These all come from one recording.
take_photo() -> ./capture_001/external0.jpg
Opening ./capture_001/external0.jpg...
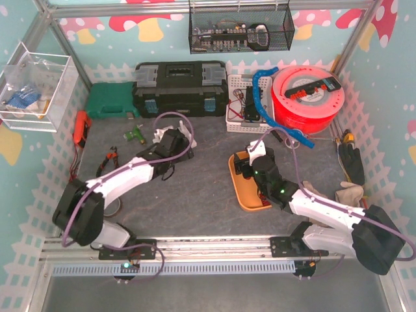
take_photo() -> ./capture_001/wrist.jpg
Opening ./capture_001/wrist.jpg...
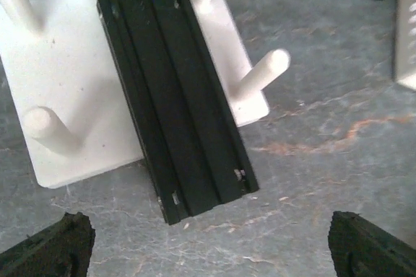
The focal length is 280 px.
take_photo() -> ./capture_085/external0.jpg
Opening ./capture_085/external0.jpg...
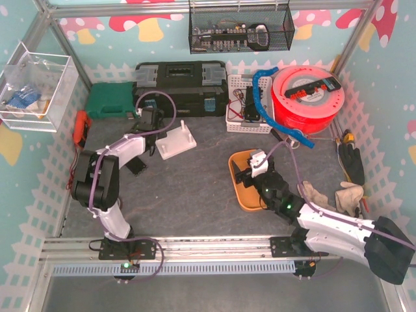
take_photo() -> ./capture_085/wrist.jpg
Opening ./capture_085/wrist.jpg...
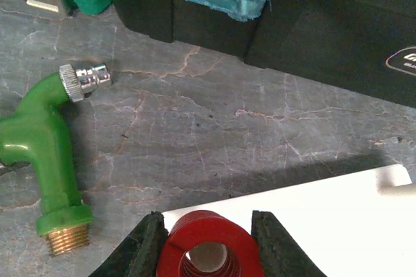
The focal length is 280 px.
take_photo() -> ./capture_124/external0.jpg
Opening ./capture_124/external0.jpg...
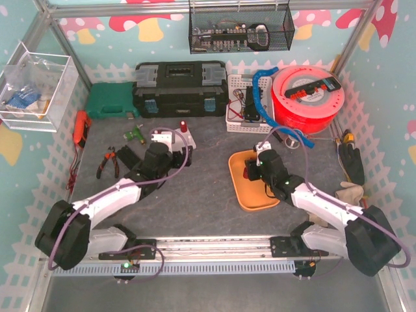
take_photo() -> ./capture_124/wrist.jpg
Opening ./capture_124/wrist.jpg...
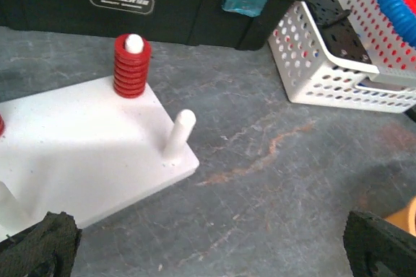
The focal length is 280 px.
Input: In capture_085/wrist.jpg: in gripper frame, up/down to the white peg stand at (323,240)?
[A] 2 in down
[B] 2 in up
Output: [A] 2 in down
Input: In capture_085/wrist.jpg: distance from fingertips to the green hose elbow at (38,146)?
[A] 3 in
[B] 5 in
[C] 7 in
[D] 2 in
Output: [B] 5 in
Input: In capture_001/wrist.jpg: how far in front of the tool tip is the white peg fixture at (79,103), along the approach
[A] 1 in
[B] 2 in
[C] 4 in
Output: [C] 4 in
